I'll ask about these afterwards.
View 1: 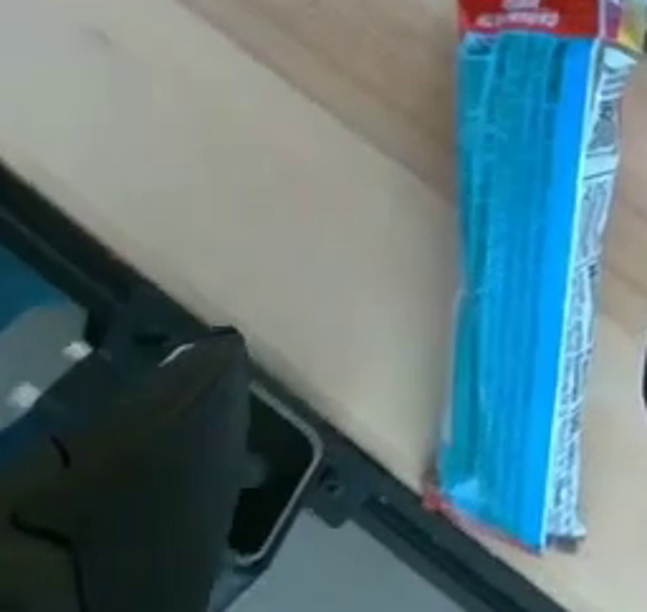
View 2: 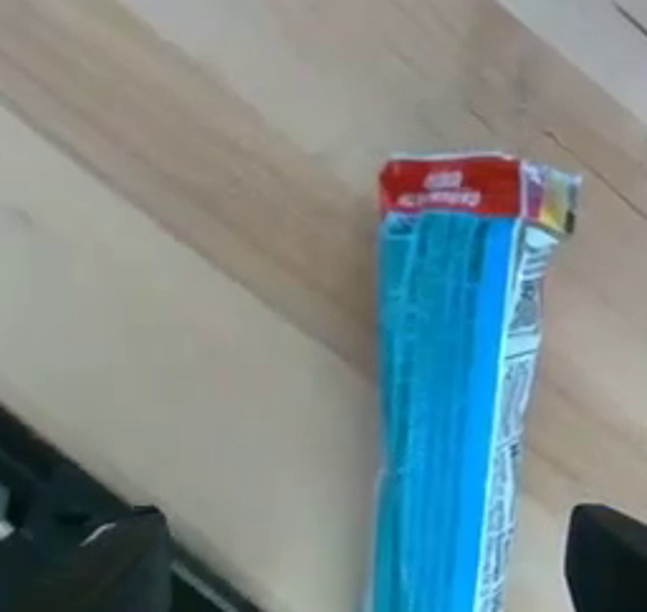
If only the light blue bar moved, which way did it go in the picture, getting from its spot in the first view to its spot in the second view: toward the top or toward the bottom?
toward the bottom
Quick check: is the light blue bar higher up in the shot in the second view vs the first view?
no
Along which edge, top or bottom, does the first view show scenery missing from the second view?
bottom
